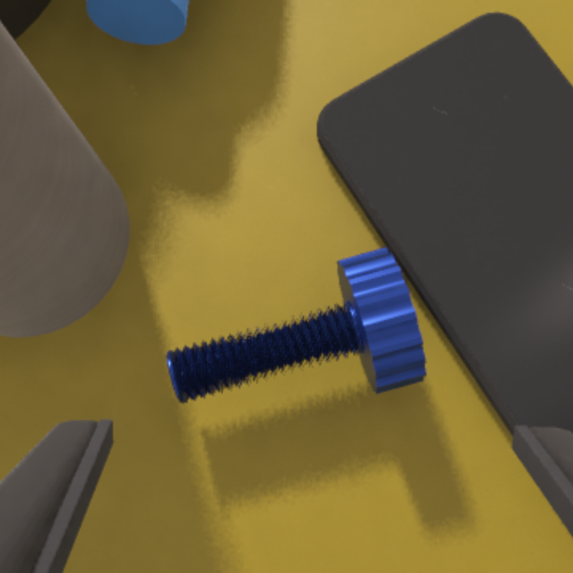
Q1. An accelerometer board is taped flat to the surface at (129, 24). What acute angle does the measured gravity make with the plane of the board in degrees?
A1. Approximately 0 degrees

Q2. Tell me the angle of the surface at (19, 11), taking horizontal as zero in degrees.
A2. Approximately 83 degrees

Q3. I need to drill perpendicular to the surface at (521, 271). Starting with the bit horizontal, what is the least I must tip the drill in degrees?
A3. Approximately 90 degrees

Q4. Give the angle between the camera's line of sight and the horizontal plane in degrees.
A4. Approximately 76 degrees

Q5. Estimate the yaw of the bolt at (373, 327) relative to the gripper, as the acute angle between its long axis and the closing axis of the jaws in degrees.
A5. Approximately 16 degrees

